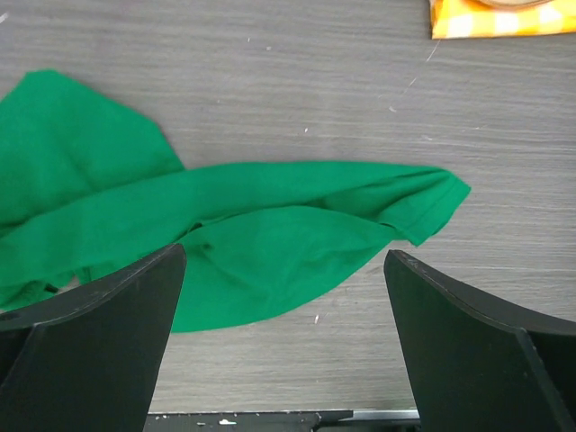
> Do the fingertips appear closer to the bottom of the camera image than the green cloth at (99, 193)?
yes
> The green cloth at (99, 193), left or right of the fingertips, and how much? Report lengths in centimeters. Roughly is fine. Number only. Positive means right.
-16
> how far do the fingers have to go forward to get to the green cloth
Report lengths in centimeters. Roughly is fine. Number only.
12
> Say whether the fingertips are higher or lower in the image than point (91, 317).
higher
